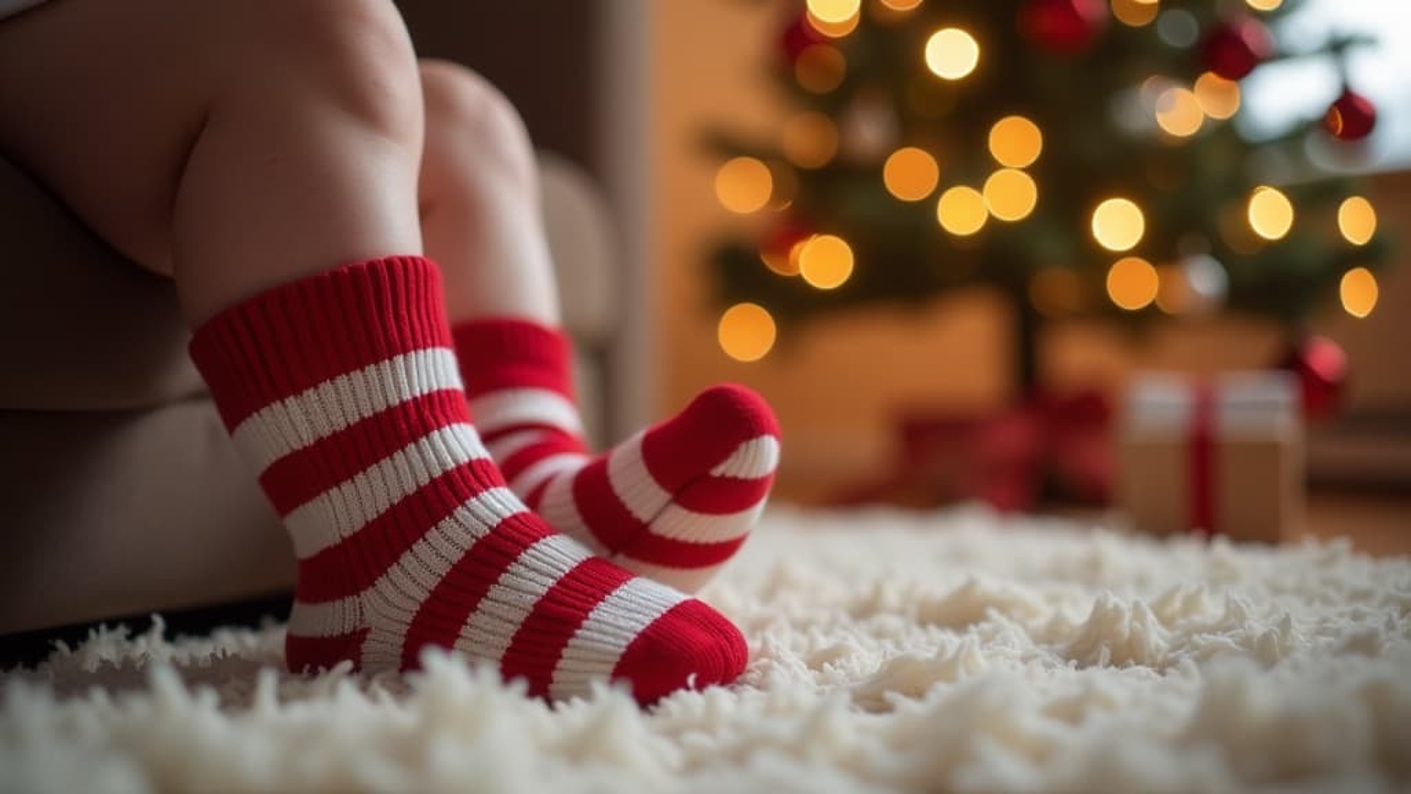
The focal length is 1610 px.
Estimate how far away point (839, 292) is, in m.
1.30
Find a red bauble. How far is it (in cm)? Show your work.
Pixel: (1317, 375)
Opposite edges: (1309, 335), (1327, 416)
Span in the image = sqrt((1327 - 1309)**2 + (416 - 335)**2) = 83 px
Actual span ~ 5.8 cm
Distance = focal length * actual span / span in the image = 1610 * 5.8 / 83 = 112.5 cm
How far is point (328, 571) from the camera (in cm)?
49.9
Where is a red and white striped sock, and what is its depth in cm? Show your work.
Pixel: (423, 503)
Opposite edges: (225, 313), (644, 702)
Span in the image = sqrt((644 - 225)**2 + (702 - 313)**2) = 572 px
Actual span ~ 17.4 cm
Distance = focal length * actual span / span in the image = 1610 * 17.4 / 572 = 49.0 cm
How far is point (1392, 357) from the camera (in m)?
1.54
